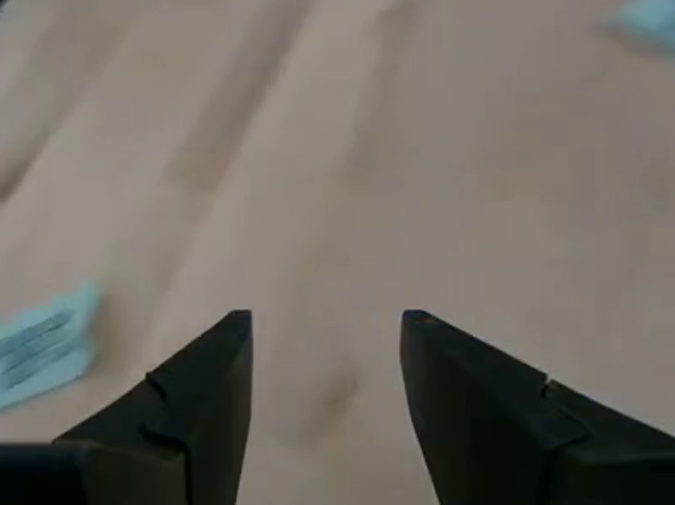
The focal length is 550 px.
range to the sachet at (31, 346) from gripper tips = 14.1 centimetres
